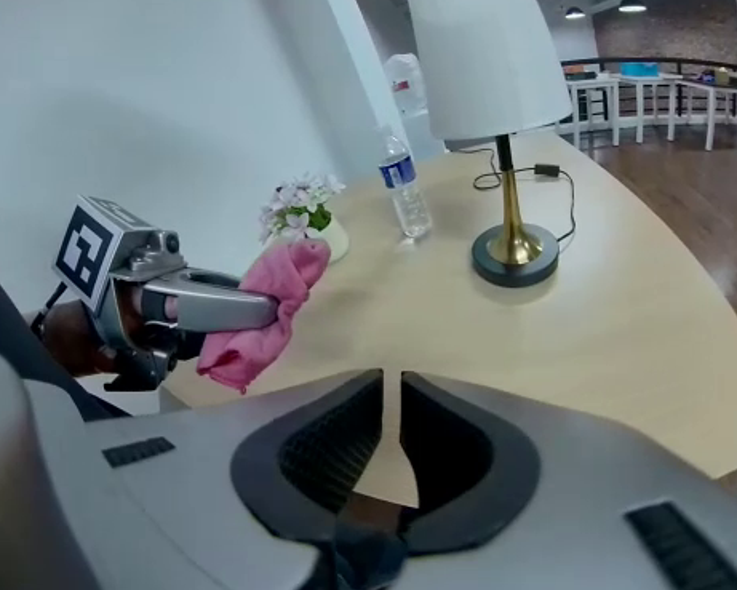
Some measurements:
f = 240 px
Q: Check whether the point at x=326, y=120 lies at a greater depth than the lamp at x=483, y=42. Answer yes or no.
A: yes
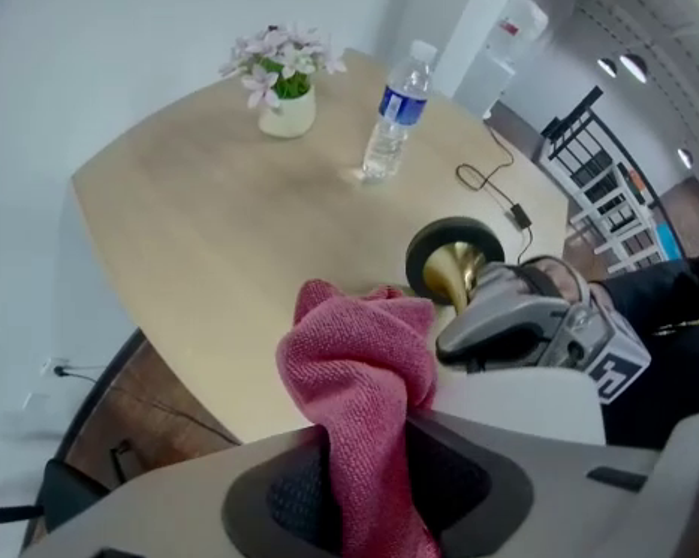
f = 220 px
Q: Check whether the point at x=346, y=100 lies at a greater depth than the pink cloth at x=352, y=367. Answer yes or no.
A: yes
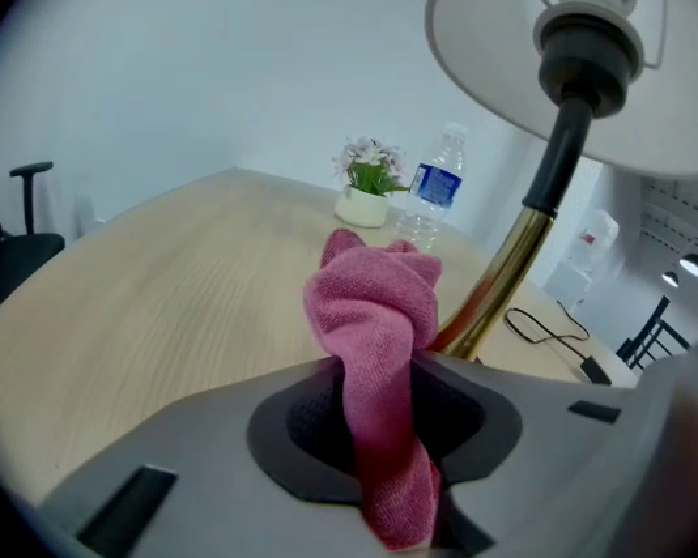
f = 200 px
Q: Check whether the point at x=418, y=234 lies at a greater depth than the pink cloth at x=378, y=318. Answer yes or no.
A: yes
